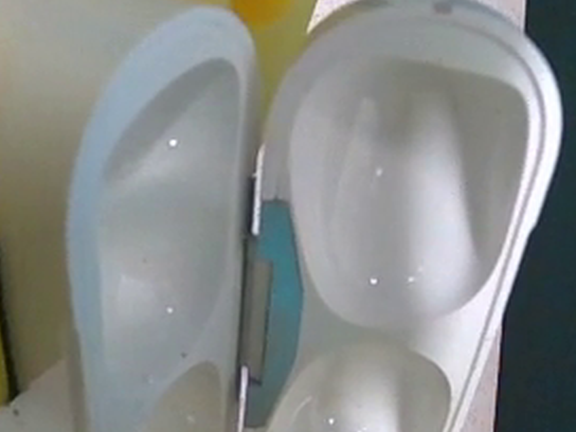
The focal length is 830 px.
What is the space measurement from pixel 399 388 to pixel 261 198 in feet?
0.079

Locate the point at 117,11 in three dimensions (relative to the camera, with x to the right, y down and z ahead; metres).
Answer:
(-0.010, -0.012, 0.050)

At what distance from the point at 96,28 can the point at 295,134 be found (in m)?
0.017

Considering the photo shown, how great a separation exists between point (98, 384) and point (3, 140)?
0.018 meters

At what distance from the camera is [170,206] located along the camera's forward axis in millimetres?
60

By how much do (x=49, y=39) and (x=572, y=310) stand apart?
643 millimetres

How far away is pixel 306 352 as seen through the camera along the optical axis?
0.241ft

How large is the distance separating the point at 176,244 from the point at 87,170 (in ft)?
0.048

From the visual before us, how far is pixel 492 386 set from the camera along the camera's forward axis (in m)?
0.681

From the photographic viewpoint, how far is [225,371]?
0.073 meters

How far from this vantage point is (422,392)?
7.6 cm

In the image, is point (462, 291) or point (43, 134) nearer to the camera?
point (43, 134)

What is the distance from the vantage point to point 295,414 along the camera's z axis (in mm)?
78

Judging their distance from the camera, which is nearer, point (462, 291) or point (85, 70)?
point (85, 70)

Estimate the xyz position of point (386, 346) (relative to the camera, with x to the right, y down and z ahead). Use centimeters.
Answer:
(0.9, 1.2, 7.3)

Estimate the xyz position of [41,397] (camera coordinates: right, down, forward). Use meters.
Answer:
(-0.018, 0.013, 0.059)

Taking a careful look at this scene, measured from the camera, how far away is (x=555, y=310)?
0.649 meters

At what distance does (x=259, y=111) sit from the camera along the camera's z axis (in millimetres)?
63

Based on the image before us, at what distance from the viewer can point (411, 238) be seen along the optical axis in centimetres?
6.7
